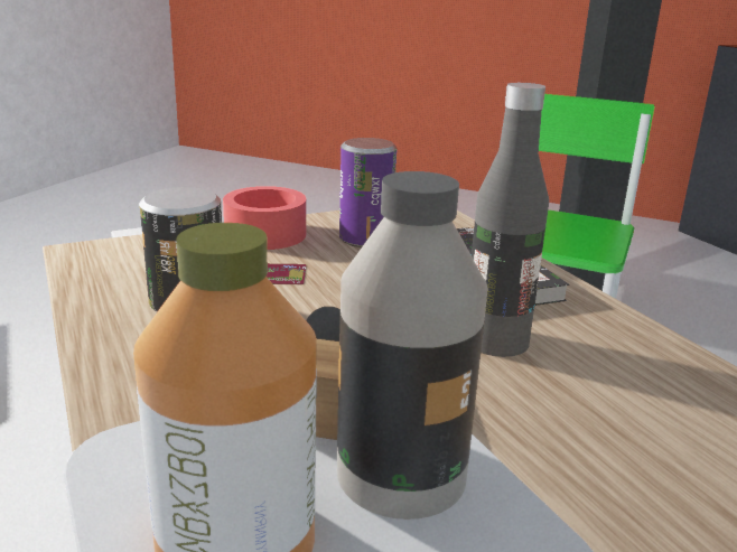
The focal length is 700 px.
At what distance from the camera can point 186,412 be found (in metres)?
0.23

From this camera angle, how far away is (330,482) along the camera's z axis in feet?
1.05

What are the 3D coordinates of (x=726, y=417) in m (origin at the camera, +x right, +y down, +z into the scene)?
(0.277, 0.109, 0.551)

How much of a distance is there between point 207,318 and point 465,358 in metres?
0.11

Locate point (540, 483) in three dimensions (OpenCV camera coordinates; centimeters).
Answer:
(11.4, 13.8, 47.3)

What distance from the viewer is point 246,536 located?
249 millimetres

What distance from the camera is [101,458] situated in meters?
0.33

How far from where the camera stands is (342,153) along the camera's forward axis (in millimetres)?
818

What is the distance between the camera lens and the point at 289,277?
760mm

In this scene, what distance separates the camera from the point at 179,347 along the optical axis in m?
0.23

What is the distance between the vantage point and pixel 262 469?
9.45 inches

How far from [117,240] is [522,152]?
1.688 ft

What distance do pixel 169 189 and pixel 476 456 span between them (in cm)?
44.4

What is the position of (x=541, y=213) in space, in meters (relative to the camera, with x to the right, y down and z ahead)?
(0.142, -0.052, 0.576)

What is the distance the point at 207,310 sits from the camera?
0.23 m

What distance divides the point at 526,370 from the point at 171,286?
0.33 meters

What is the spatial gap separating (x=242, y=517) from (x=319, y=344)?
0.13 metres

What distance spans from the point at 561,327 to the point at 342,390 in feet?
1.40
